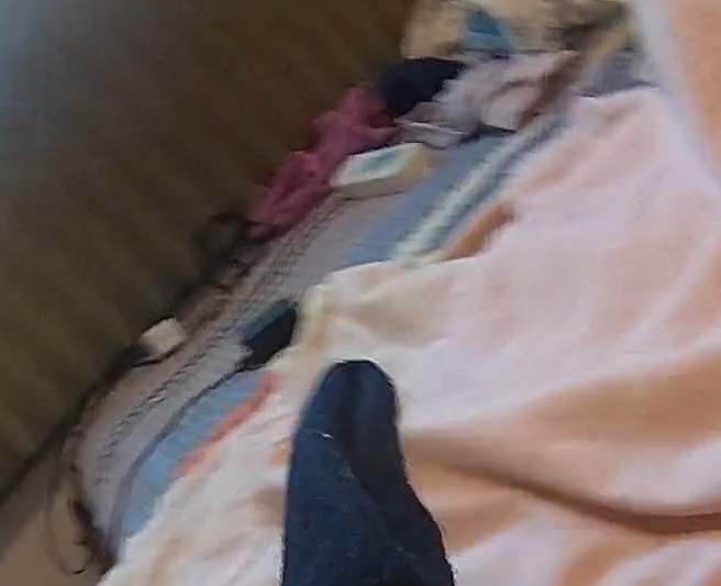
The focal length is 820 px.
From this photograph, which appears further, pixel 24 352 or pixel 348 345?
pixel 24 352

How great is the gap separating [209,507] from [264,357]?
317 millimetres

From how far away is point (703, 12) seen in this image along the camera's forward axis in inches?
13.59

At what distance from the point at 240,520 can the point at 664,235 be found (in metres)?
0.258

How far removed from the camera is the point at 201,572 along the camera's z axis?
1.322 feet

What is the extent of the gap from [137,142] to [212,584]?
1024 millimetres

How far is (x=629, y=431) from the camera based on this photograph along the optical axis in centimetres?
23.9

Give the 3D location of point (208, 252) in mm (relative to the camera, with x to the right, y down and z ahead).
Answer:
(-247, -70, 1328)

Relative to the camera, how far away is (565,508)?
24.7 centimetres

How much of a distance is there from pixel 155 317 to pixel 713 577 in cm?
118.3

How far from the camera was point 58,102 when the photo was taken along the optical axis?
123.8cm

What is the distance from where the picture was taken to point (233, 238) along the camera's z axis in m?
1.342

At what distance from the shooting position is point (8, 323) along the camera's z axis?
3.929 ft

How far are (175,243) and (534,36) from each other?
68.0cm

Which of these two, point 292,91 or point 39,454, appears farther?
point 292,91

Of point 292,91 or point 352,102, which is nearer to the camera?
point 352,102

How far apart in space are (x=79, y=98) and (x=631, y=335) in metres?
1.171

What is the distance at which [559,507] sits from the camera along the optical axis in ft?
0.820

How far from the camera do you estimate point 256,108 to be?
4.488 ft

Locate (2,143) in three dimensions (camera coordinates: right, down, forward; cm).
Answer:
(-55.6, -25.7, 120.3)

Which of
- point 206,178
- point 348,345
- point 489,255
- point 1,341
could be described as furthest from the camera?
point 206,178

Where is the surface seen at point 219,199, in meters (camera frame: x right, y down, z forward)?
(-0.230, -0.158, 1.339)

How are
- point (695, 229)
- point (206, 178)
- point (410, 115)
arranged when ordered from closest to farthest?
point (695, 229), point (410, 115), point (206, 178)
